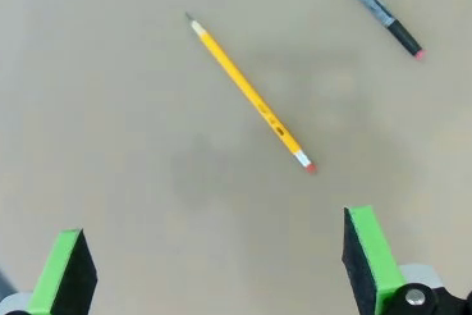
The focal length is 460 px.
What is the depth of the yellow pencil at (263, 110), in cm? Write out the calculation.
Actual size ≈ 16.5 cm
Edge pixels: (186, 13), (313, 171)
Size in the image = √((313 - 186)² + (171 - 13)²) = 203 px
Depth = focal length · actual size / size in the image = 460 · 16.5 / 203 = 37.4 cm
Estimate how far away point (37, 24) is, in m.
0.42
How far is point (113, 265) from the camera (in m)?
0.40
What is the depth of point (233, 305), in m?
0.37
